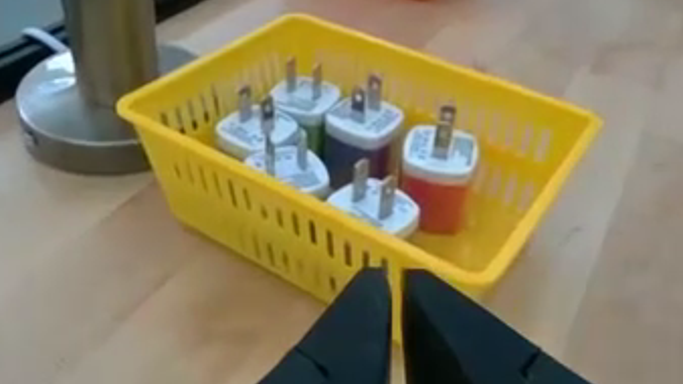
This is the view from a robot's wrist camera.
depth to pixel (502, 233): 278mm
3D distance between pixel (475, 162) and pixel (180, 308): 127mm
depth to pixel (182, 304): 244mm
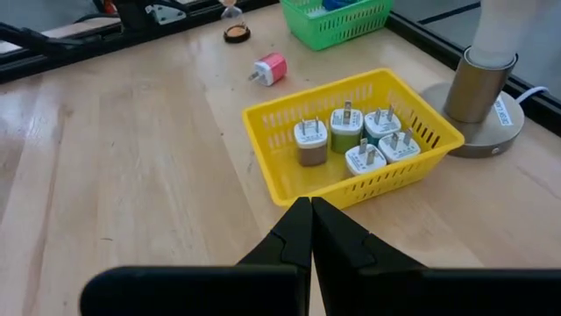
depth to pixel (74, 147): 342mm
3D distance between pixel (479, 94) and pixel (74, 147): 438mm
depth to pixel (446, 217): 235mm
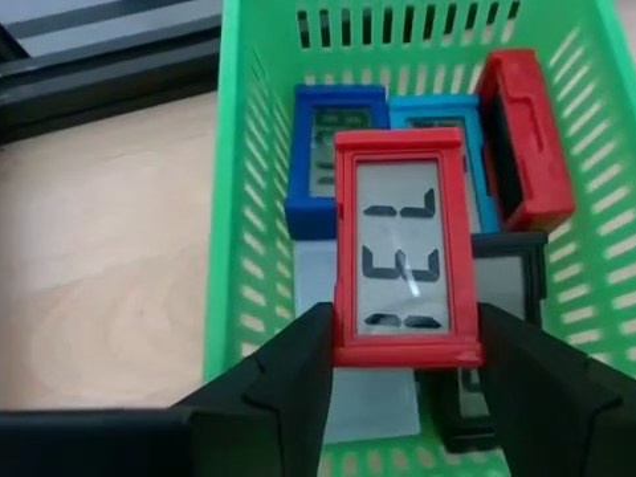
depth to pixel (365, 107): 158mm
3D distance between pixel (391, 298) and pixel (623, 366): 71mm
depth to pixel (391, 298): 103mm
